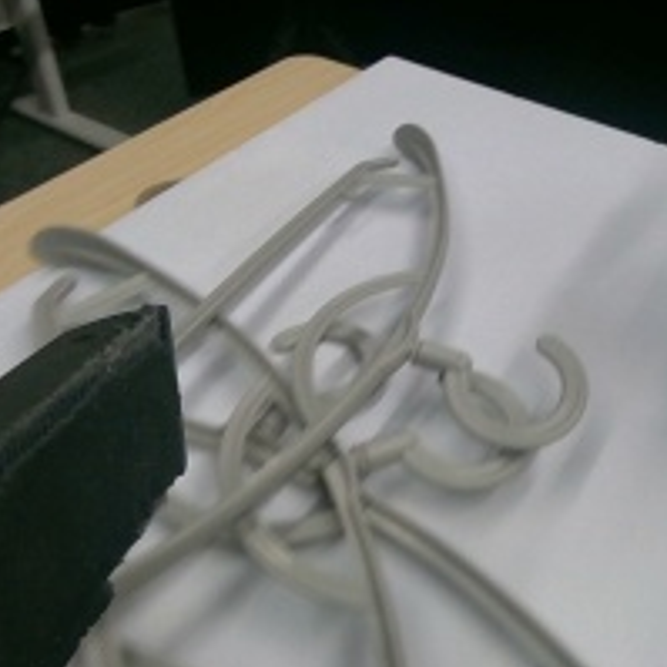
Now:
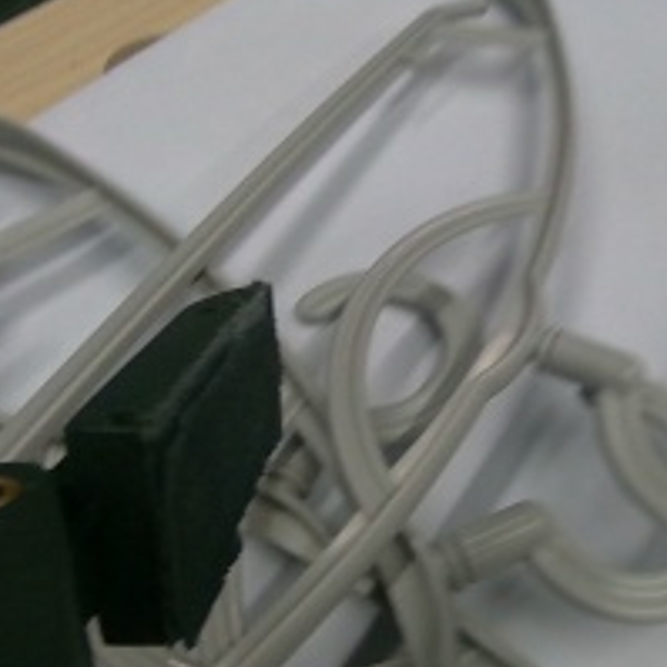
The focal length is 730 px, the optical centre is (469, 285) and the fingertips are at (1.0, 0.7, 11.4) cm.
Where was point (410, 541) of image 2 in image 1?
[336, 447]
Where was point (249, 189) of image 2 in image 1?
[246, 269]
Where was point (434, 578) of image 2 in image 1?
[350, 467]
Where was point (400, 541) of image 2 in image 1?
[328, 447]
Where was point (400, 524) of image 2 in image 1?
[327, 438]
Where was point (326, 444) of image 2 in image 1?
[291, 409]
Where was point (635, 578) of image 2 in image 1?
[466, 467]
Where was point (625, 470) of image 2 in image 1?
[457, 408]
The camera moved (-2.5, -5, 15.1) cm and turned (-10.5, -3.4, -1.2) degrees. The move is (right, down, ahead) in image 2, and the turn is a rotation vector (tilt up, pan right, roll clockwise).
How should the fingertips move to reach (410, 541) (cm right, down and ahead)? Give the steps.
Same point in image 1: (336, 447)
Lens distortion: small
With the camera's turn undone = (336, 447) rotated by (10.5, 3.4, 1.2) degrees = (381, 308)
Shift in y = 308 − 541 = -233 px
Pixels from centre = 308 − 285 = 23 px
Depth = (focal length × move down − pixels from centre × move ahead) ÷ shift = (730 × (-5) − 23 × 15.1) ÷ (-233) = (-3650 − 347.3) ÷ (-233) = -3997.3 ÷ (-233) = 17.2 cm
Right of the camera = (x − centre x) × depth ÷ focal length = (410 − 469) × 17.2 ÷ 730 = -1.4 cm
Down from the camera = (y − centre y) × depth ÷ focal length = (541 − 285) × 17.2 ÷ 730 = 6.0 cm
From the fingertips = (right, down, depth) − fingertips = (-1.4, 6.0, 17.2) − (1.0, 0.7, 11.4) = (-2.4, 5.3, 5.8) cm
Would closing now pinch that exact spot? no
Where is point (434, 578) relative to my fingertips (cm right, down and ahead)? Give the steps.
Same point in image 1: (350, 467)
Lens distortion: small
With the camera's turn undone = (350, 467) rotated by (10.5, 3.4, 1.2) degrees = (395, 327)
Shift in y = 327 − 578 = -251 px
Pixels from centre = 327 − 285 = 42 px
Depth = (focal length × move down − pixels from centre × move ahead) ÷ shift = (730 × (-5) − 42 × 15.1) ÷ (-251) = (-3650 − 634.2) ÷ (-251) = -4284.2 ÷ (-251) = 17.1 cm
Right of the camera = (x − centre x) × depth ÷ focal length = (434 − 469) × 17.1 ÷ 730 = -0.8 cm
Down from the camera = (y − centre y) × depth ÷ focal length = (578 − 285) × 17.1 ÷ 730 = 6.9 cm
From the fingertips = (right, down, depth) − fingertips = (-0.8, 6.9, 17.1) − (1.0, 0.7, 11.4) = (-1.8, 6.2, 5.7) cm
Would closing now pinch that exact spot? no
